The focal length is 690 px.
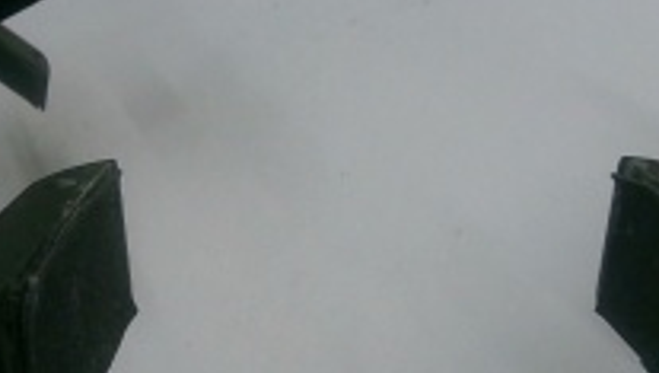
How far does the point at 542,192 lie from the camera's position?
26.1 cm

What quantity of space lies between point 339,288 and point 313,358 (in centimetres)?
3.0

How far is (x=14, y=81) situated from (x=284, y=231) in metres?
0.132

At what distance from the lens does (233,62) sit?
0.382 meters

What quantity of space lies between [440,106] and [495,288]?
0.101m

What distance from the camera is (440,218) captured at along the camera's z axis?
0.874ft

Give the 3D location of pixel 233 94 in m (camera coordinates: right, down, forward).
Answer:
(-0.050, -0.047, 0.360)

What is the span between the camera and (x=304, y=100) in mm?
341

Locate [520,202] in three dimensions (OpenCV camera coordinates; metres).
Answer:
(0.072, 0.006, 0.261)

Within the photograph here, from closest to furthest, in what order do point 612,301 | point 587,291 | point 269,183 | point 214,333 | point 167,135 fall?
point 612,301 → point 587,291 → point 214,333 → point 269,183 → point 167,135

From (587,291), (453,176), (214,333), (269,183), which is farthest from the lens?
(269,183)

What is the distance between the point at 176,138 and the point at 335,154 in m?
0.090

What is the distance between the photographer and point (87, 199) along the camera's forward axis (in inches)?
3.55

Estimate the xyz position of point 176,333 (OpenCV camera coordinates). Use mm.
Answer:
(-59, 57, 263)

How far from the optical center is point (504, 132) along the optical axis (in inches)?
11.38

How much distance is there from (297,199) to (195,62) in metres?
0.138

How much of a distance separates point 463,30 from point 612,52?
72 mm

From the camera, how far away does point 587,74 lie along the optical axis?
299 mm

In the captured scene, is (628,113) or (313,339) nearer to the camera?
(313,339)

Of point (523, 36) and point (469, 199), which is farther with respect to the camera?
point (523, 36)

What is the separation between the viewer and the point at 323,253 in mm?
271

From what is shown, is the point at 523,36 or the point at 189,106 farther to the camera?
the point at 189,106

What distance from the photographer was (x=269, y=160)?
31.7 centimetres
